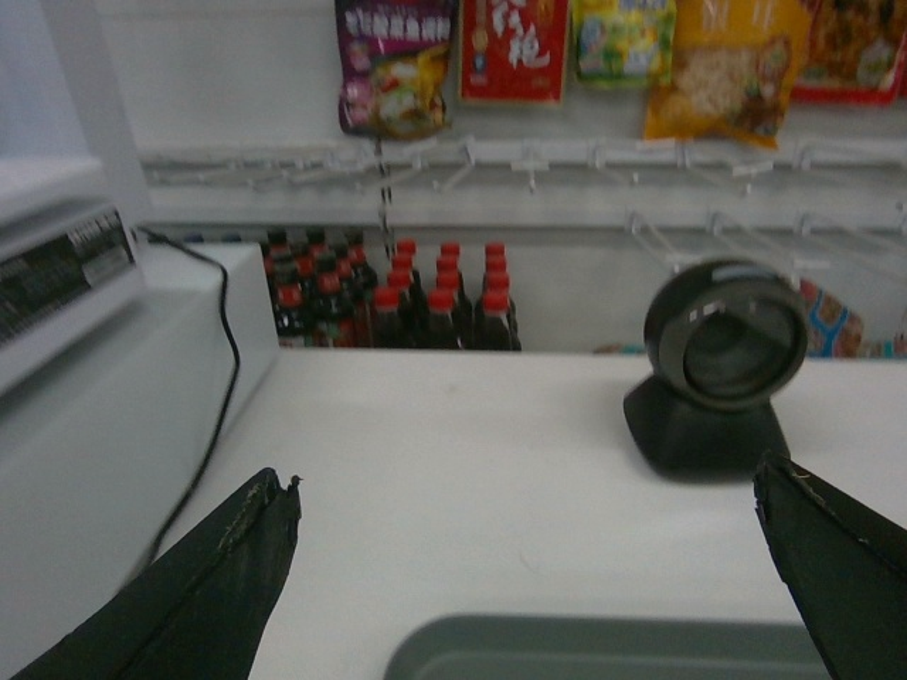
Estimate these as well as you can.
Question: How far do the arm's fingertips sit from the grey till machine at pixel x=85, y=356?
Answer: 296 millimetres.

